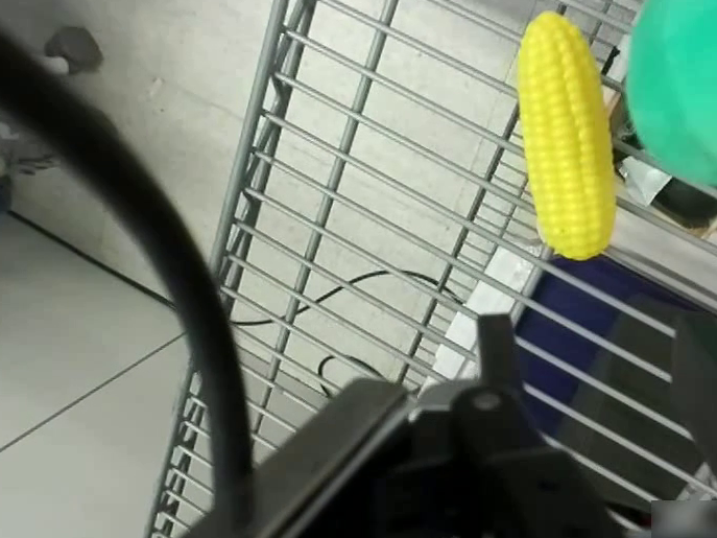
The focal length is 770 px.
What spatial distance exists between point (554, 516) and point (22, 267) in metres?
1.46

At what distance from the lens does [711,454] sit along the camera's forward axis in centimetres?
13.9

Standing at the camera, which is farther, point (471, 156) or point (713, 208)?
point (471, 156)

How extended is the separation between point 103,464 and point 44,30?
2.389 ft

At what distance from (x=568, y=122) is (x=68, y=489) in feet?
3.05

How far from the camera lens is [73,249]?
1512 mm

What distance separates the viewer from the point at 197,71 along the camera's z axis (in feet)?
4.08

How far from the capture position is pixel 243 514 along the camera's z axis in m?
0.10

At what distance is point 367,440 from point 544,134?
0.19 m

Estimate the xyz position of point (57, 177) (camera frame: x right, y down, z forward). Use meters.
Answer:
(-0.527, -0.163, 1.465)

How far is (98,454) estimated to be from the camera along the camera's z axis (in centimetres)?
108.5

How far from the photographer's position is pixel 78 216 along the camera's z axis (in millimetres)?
1480

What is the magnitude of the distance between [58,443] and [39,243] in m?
0.53

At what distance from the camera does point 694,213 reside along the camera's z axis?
60.9 cm

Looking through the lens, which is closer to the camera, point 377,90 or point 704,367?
point 704,367

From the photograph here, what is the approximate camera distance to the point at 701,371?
0.14 metres

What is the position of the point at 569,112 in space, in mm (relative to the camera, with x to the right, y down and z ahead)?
(75, -56, 266)

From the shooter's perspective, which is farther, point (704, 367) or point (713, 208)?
point (713, 208)

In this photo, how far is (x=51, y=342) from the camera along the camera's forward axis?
4.140ft

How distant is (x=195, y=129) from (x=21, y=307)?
1.310 ft

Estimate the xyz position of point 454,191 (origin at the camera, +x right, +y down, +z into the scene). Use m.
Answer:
(0.142, -0.114, 1.119)

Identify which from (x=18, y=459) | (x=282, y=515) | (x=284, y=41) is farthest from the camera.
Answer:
(x=18, y=459)

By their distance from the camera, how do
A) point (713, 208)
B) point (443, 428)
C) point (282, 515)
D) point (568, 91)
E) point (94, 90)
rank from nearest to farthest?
point (282, 515) < point (443, 428) < point (568, 91) < point (713, 208) < point (94, 90)
